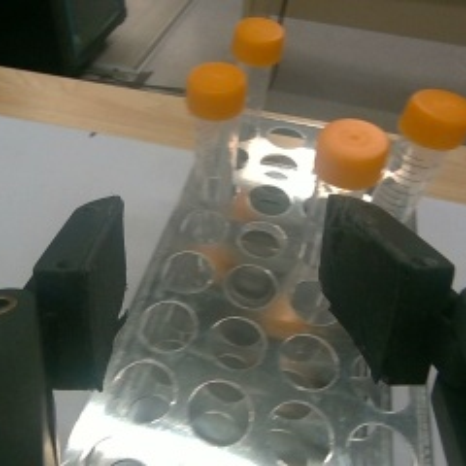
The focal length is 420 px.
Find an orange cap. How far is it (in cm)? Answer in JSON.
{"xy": [437, 117], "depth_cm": 13.3}
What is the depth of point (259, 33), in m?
0.171
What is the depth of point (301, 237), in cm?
16.8
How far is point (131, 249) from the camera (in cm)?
25.6
